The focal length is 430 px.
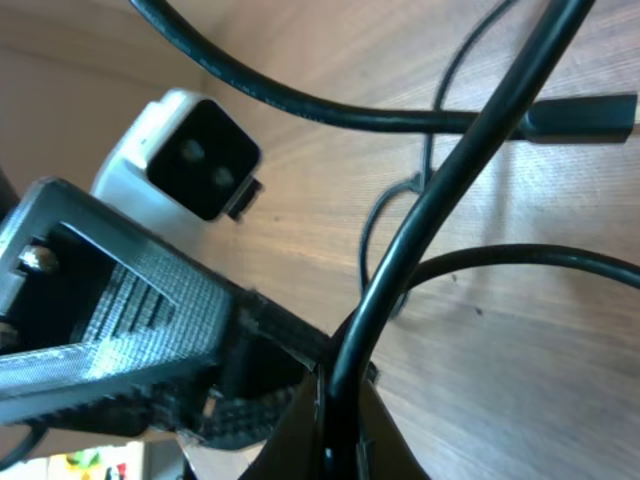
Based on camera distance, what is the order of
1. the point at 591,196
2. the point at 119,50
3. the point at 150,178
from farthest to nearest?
1. the point at 119,50
2. the point at 591,196
3. the point at 150,178

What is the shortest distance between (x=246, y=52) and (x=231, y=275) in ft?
1.072

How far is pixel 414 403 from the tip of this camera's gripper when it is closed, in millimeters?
230

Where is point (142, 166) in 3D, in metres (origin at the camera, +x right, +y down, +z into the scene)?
(-0.069, -0.029, 0.170)

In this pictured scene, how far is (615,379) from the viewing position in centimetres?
18.9

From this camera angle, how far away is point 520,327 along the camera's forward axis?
0.231m

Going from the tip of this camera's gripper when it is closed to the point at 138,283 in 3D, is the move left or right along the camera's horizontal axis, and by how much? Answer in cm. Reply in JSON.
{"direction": "left", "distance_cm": 4.9}

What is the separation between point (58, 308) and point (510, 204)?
21.9 cm

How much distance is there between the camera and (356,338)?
73mm

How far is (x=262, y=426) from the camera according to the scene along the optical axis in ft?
0.540

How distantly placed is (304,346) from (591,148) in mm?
165

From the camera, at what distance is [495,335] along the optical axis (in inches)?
9.66

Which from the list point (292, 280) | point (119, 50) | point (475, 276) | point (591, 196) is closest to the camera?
point (591, 196)

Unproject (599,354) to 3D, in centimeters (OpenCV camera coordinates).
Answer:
(13.1, 5.3, 19.5)

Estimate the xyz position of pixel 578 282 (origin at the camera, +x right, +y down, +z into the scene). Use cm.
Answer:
(12.7, 2.1, 20.5)

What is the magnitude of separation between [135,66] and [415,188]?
0.681 metres

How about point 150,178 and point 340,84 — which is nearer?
point 150,178

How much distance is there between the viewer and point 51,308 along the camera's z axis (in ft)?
0.388

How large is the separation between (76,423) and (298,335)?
7.7 cm

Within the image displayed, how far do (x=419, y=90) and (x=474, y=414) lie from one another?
222 mm

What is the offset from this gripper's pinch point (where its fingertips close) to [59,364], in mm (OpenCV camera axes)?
(-63, -6, 6)

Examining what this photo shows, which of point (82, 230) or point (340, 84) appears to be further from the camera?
point (340, 84)

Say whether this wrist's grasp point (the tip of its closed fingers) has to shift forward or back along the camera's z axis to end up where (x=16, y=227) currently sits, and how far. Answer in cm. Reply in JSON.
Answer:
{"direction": "forward", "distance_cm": 2.3}

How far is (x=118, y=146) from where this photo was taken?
2.571 ft

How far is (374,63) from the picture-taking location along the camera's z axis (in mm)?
360

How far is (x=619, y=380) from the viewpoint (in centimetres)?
18.7
